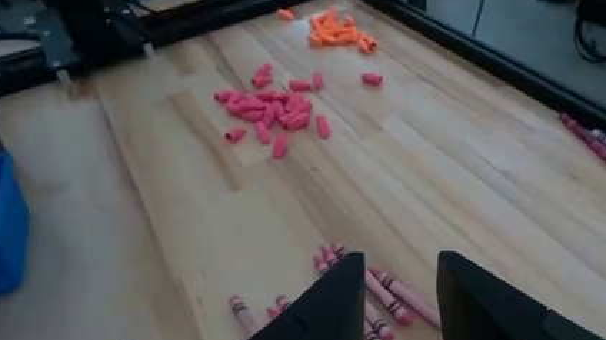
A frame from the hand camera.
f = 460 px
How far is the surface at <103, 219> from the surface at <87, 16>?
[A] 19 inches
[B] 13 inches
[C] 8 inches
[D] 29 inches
B
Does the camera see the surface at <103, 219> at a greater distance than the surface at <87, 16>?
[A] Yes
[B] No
B
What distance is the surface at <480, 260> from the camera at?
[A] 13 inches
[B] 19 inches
A
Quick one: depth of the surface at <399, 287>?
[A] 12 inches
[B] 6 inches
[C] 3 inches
A
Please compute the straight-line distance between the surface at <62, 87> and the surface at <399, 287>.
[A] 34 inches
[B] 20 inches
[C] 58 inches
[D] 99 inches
B
